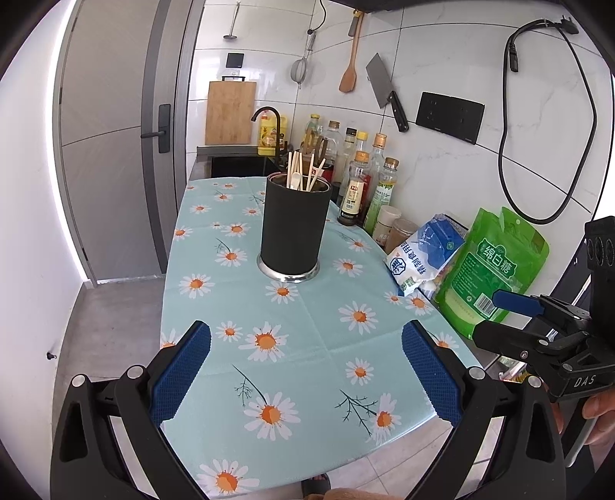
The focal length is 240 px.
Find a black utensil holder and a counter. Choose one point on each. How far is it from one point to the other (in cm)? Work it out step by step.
Black utensil holder: at (293, 227), depth ≈ 35.8 cm
Counter: at (307, 330), depth ≈ 33.0 cm
Offset in the image plane ≈ 15.2 cm
Depth offset = 35.8 − 33.0 = 2.8 cm
Total distance = √(offset in the image plane² + depth offset²) = √(15.2² + 2.8²) = 15.5 cm
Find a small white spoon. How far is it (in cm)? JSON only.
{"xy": [296, 180], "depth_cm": 39.7}
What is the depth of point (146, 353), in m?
1.016
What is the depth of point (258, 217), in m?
0.588
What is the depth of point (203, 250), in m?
0.442
